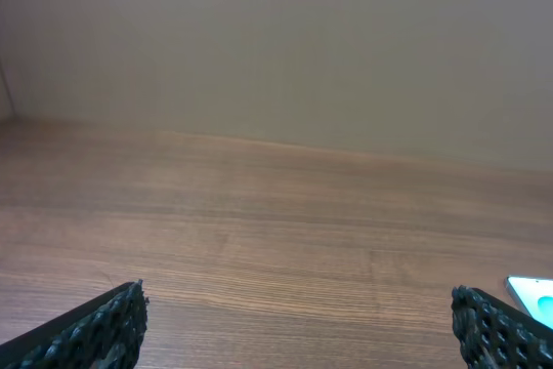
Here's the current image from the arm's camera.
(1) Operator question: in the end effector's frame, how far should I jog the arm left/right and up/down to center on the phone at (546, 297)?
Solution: 0.249 meters to the right; 0.183 meters down
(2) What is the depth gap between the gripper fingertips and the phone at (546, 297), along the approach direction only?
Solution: 0.185 meters
